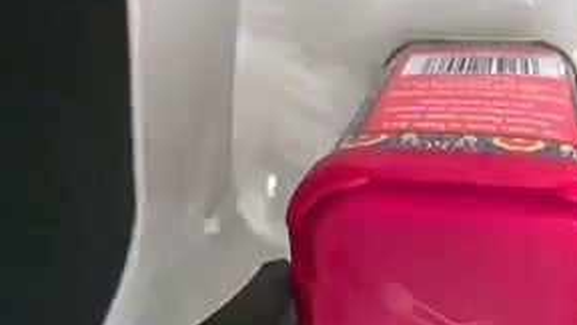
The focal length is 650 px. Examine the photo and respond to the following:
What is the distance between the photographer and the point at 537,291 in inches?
3.04

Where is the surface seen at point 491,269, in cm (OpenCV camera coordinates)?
(2.5, 1.3, 7.8)

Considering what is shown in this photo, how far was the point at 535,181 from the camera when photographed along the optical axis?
0.244 feet

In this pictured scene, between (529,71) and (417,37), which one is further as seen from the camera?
(417,37)

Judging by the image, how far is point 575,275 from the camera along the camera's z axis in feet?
0.25

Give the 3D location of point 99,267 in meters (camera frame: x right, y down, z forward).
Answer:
(-0.060, 0.034, 0.222)

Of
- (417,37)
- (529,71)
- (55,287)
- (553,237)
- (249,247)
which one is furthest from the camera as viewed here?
(55,287)

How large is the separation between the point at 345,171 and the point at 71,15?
128 millimetres

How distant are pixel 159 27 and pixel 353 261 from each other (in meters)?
0.07

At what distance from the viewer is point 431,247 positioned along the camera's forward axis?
0.08m

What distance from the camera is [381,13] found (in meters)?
0.16

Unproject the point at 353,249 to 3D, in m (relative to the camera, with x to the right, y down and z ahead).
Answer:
(0.008, 0.011, 0.083)

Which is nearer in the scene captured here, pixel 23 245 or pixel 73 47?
pixel 73 47

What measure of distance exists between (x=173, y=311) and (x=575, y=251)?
0.11 meters

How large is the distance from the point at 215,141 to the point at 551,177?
11.3 cm

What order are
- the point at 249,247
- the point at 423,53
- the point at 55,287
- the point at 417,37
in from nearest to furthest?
the point at 423,53 < the point at 417,37 < the point at 249,247 < the point at 55,287

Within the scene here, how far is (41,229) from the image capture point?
0.719 ft

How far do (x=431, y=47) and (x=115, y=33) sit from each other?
90 millimetres

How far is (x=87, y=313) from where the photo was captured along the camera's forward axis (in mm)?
231

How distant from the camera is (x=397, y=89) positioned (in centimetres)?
11.1

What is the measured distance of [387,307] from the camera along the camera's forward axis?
0.09 meters

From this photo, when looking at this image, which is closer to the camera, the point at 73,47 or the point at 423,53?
the point at 423,53

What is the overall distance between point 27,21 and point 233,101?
0.06 meters
